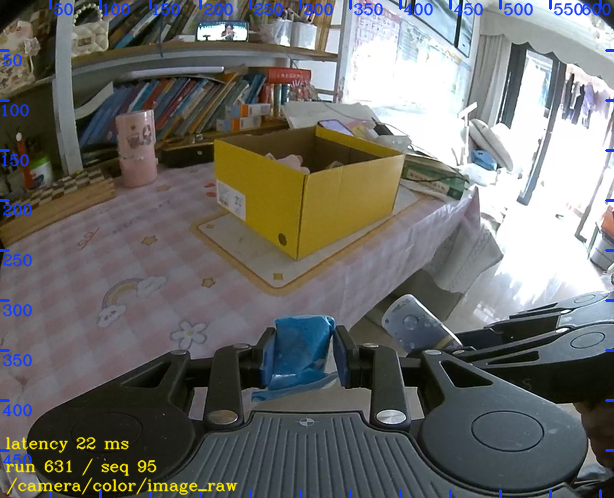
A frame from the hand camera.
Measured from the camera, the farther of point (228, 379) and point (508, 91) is point (508, 91).
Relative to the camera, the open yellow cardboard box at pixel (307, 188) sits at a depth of 30.9cm.
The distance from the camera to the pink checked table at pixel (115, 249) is 35.1cm.
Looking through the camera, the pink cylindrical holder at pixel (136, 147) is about 47.6cm away.
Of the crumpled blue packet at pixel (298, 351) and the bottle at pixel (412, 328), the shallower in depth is the crumpled blue packet.
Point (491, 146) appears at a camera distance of 246.4cm.
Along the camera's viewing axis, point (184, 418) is 5.6cm out.
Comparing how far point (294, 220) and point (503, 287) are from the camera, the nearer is point (294, 220).
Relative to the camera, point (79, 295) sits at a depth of 27.2cm.
